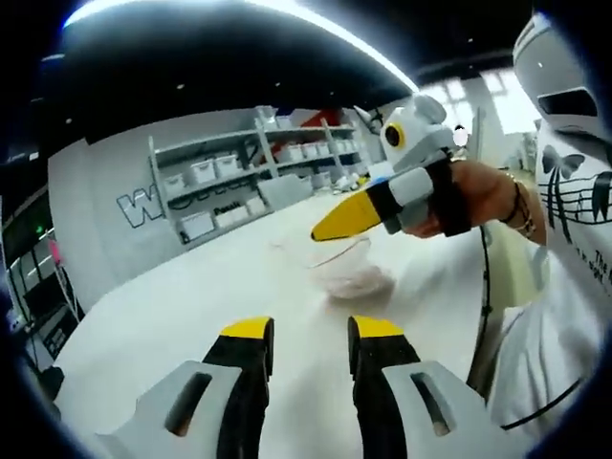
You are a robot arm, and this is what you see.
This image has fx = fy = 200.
### The spot at pixel 416,106 or the spot at pixel 307,381: which one is nearer the camera? Format: JSON
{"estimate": "spot at pixel 307,381"}

### Depth of the spot at pixel 247,235 from the viewer? Answer in m. Format: JSON
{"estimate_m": 0.807}

### From the camera's viewpoint, is the spot at pixel 286,313 closer in than the spot at pixel 281,360? Format: JSON
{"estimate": false}

### What's the depth of the spot at pixel 247,226 in this frame? Answer in m. Format: JSON
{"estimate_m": 1.114}

### How far away from the viewer does the spot at pixel 326,363 sit? Answer in m. Format: JSON
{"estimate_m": 0.126}

### Measure how far the spot at pixel 247,235 and the spot at pixel 281,360 are from each other. Answer in m. Format: JSON
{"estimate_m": 0.711}

